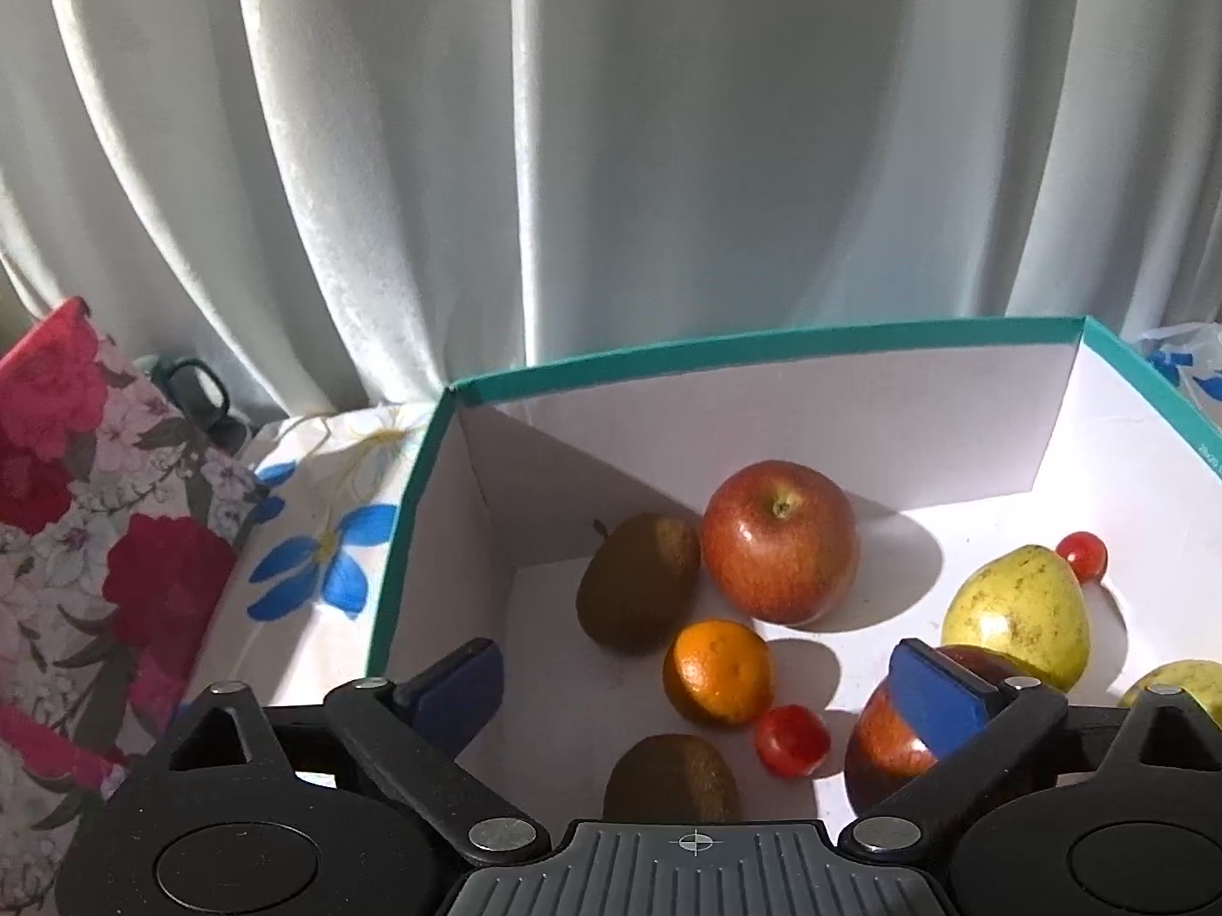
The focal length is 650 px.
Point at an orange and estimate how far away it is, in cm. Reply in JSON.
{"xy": [719, 671], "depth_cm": 21.9}
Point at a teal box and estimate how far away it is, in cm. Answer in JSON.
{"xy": [762, 342], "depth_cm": 24.7}
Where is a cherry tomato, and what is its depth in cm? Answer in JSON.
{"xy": [793, 741], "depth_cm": 21.3}
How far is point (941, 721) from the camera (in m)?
0.109
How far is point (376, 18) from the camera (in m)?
0.241
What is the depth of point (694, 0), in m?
0.268
